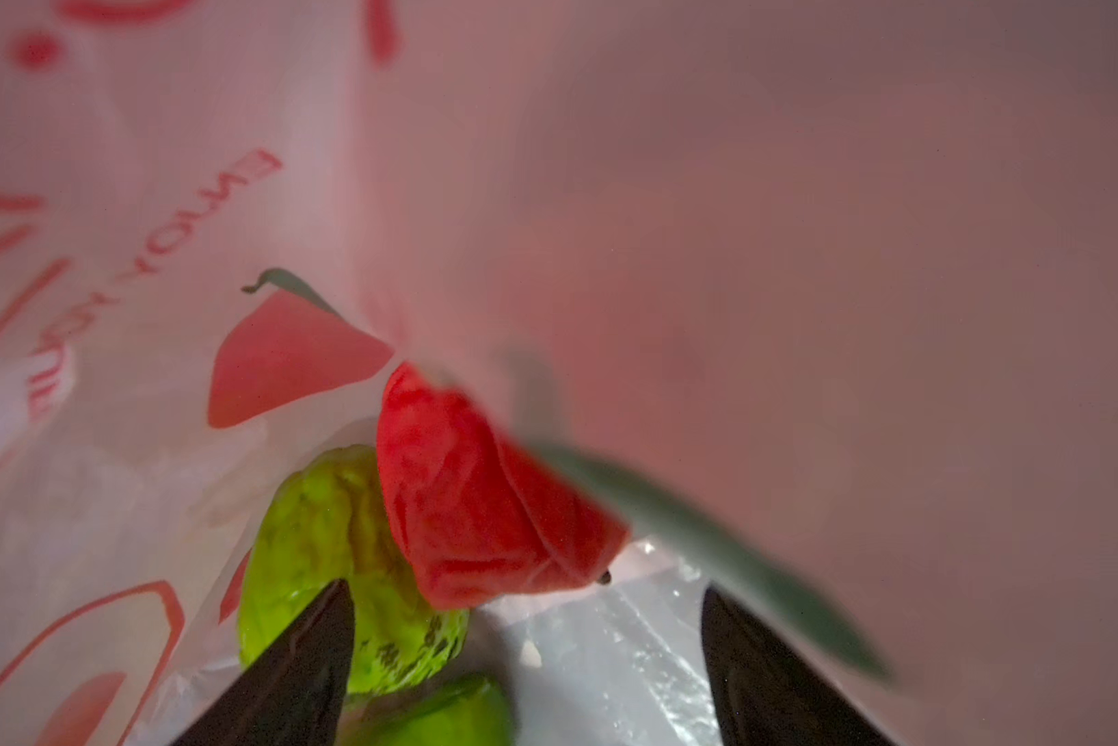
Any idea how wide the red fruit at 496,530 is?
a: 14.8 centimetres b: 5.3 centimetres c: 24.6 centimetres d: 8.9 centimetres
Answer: b: 5.3 centimetres
